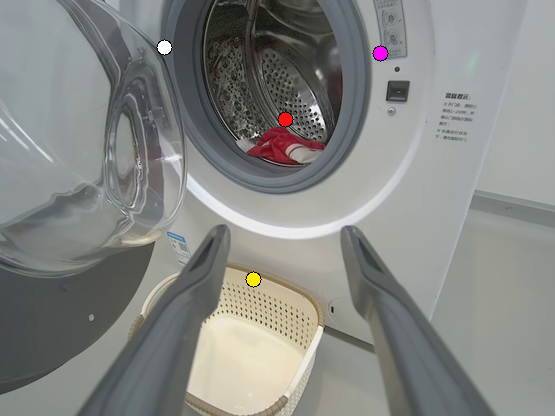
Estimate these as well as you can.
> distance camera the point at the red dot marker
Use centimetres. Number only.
80.9
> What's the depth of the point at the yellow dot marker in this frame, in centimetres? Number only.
53.5
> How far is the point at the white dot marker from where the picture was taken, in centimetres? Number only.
42.1
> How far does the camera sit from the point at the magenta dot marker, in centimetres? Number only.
29.9
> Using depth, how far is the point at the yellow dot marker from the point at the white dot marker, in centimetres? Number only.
40.2
